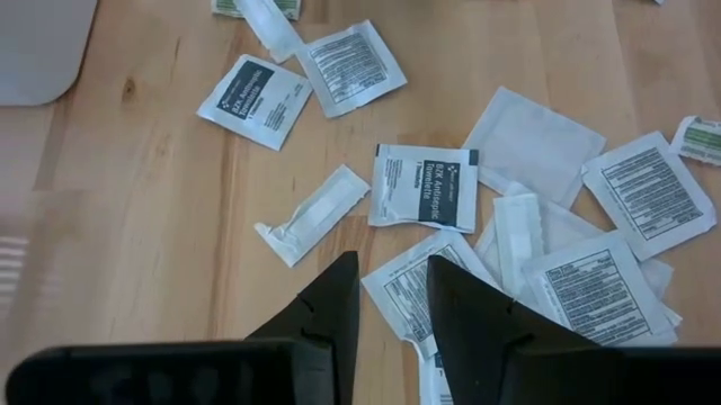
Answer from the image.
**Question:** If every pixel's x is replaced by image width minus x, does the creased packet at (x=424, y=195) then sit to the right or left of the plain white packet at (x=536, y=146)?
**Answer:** Right.

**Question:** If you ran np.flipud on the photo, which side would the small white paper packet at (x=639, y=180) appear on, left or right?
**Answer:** Right.

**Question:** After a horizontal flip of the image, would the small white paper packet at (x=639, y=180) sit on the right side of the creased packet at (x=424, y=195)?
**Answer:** No.

